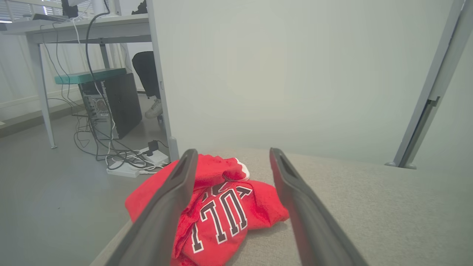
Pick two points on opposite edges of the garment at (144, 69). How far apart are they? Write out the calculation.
Real size ≈ 34.7 cm
Edge pixels: (142, 52), (149, 96)
Size in the image = √((149 - 142)² + (96 - 52)²) = 45 px
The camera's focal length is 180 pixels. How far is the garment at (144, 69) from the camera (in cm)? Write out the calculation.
Distance = focal length × real size / size in the image = 180 × 34.7 / 45 = 138.8 cm
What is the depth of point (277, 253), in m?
0.23
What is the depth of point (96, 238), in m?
0.67
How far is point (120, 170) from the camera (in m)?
1.03
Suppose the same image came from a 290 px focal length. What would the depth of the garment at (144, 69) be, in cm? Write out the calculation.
Distance = focal length × real size / size in the image = 290 × 34.7 / 45 = 223.6 cm
